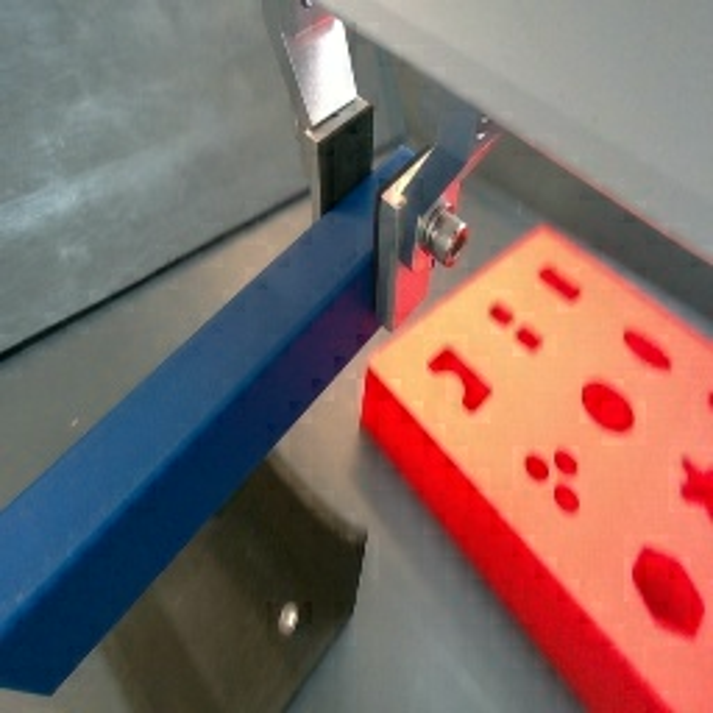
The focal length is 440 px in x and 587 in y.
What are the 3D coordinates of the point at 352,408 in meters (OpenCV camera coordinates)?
(0.003, 0.030, 0.340)

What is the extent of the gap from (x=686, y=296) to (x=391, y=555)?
385mm

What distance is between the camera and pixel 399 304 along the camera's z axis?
0.462ft

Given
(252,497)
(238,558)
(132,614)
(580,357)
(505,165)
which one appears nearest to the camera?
(132,614)

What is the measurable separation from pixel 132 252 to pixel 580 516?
382 mm

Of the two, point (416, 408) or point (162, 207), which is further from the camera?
point (162, 207)

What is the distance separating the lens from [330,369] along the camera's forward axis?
0.475ft

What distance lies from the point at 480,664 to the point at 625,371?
190 mm

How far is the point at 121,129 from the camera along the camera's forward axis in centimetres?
39.2

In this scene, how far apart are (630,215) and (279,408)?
1.548 ft

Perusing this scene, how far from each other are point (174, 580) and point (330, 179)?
202mm

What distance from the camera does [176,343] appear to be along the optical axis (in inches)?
14.19

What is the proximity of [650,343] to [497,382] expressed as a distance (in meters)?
0.14

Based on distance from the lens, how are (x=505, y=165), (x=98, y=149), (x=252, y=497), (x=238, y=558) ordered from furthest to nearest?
(x=505, y=165) > (x=98, y=149) > (x=252, y=497) > (x=238, y=558)

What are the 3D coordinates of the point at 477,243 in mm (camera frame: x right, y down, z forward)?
(142, -93, 477)

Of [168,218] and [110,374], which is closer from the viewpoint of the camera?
[110,374]

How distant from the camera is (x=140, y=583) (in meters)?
0.12

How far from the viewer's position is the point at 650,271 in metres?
0.46

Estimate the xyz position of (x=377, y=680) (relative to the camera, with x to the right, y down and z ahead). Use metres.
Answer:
(0.016, 0.135, 0.238)

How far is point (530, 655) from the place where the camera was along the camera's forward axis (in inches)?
9.92

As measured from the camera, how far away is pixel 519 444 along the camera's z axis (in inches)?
10.65

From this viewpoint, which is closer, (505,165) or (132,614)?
(132,614)

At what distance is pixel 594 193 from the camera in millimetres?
473
